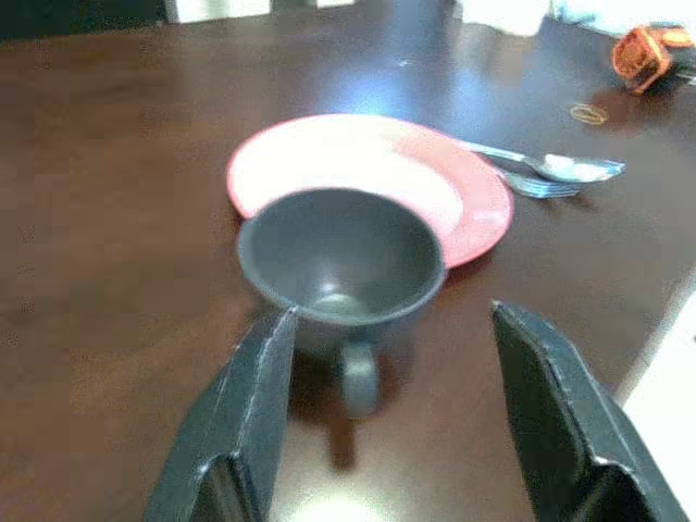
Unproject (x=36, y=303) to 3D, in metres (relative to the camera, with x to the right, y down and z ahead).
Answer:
(-0.178, 0.025, 0.245)

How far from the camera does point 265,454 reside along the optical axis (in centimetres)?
7.3

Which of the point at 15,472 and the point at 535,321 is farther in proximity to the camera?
the point at 15,472

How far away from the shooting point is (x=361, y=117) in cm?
41.6

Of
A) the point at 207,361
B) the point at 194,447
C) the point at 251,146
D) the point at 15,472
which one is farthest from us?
the point at 251,146

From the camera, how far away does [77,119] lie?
1.332 ft

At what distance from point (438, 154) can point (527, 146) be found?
0.14 m

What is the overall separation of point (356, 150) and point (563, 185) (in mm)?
197

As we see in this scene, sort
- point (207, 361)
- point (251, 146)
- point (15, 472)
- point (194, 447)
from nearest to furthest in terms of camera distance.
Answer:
point (194, 447), point (15, 472), point (207, 361), point (251, 146)

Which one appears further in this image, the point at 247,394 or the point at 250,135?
the point at 250,135

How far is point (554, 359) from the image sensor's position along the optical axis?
0.256 feet

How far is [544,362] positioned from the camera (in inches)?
3.07

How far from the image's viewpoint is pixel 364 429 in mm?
216

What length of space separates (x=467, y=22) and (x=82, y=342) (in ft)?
2.67

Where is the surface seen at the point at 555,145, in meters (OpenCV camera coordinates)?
(0.223, -0.126, 0.483)

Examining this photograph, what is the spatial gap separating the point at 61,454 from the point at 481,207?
0.991 ft

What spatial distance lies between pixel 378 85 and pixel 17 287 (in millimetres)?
436

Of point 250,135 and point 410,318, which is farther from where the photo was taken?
point 250,135

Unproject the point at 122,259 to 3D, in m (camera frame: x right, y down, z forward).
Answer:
(-0.148, 0.000, 0.282)

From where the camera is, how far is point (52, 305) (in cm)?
24.6

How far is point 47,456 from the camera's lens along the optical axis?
0.19 metres

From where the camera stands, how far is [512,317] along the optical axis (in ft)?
0.31
